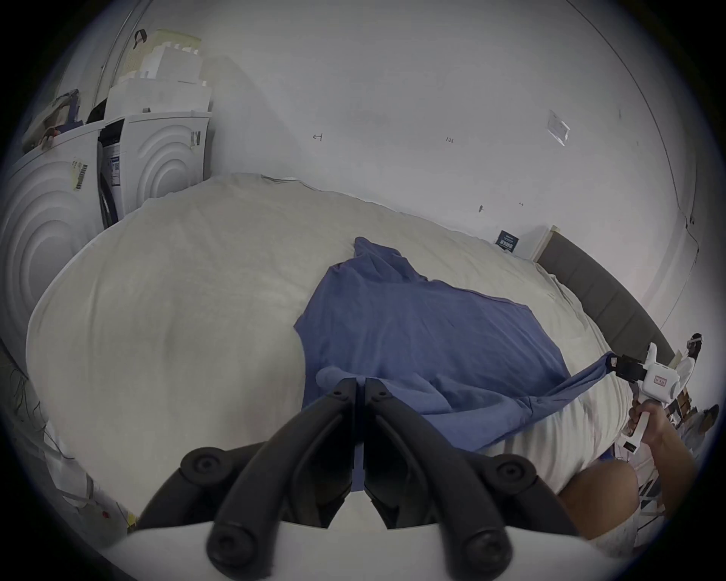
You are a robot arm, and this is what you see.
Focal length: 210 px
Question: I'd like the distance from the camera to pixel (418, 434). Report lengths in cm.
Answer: 6.2 cm, roughly.

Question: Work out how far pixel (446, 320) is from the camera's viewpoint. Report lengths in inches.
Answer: Roughly 15.0 in from the viewpoint.

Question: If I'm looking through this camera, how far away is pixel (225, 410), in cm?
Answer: Looks like 17.2 cm.

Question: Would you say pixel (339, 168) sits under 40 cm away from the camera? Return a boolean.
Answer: False

